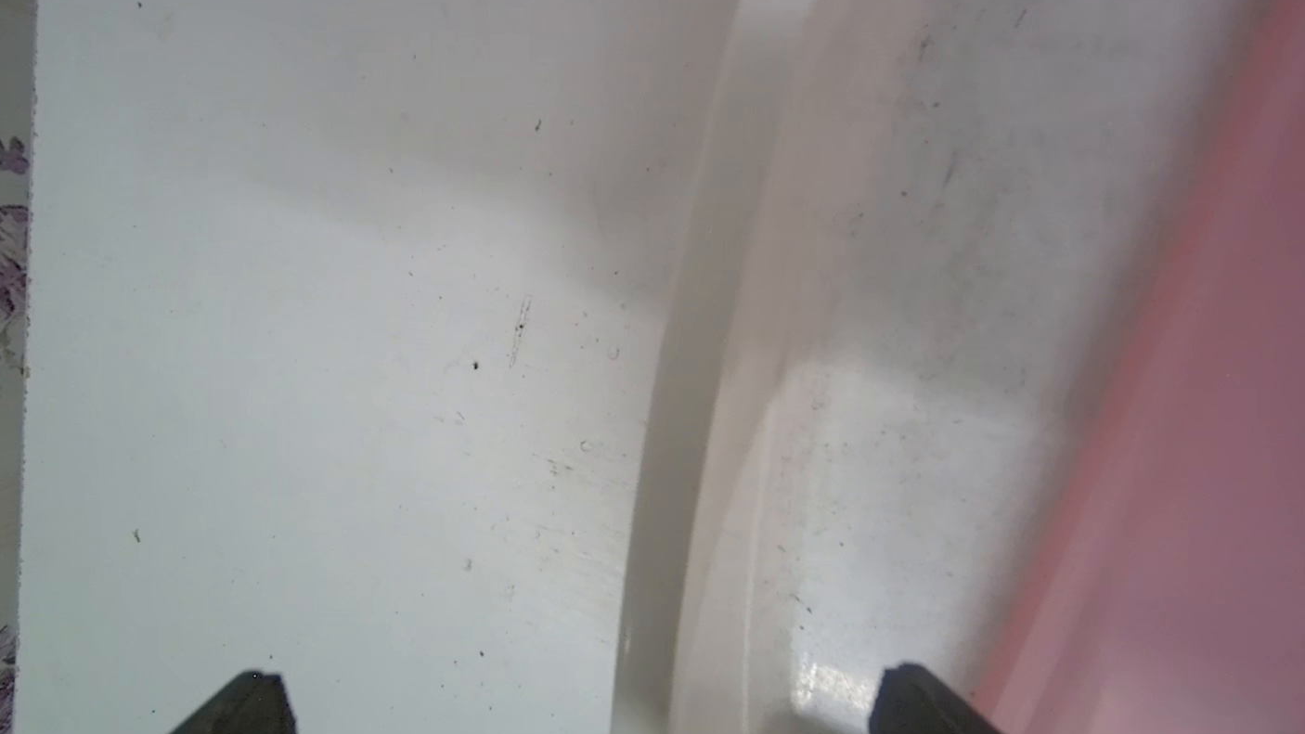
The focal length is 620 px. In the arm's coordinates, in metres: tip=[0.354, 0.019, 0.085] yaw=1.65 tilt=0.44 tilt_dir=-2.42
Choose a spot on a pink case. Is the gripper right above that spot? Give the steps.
Pink case: pixel (1240, 663)
Spot straight below the gripper: (589, 690)
Error right in the image ≈ 0.127 m
Error up in the image ≈ -0.020 m (as if seen from straight overhead; perspective puts the point's pixel above the landing spot)
Image right, in the arm's axes = (cos(yaw), sin(yaw)) = (cos(1.65), sin(1.65)) = (-0.079, 0.997)
Image up, in the arm's axes = (-sin(yaw), cos(yaw)) = (-0.997, -0.079)
Move = error right × image right + error up × image up = 0.127 × (-0.079, 0.997) + (-0.020) × (-0.997, -0.079) = (0.010, 0.128) m
New position = tip + move = (0.354, 0.019) + (0.010, 0.128) = (0.364, 0.147) m
Distance to move = √(0.010² + 0.128²) = 0.128 m
Lined up (within 0.02 m)? 0.128 ≥ 0.02, so no
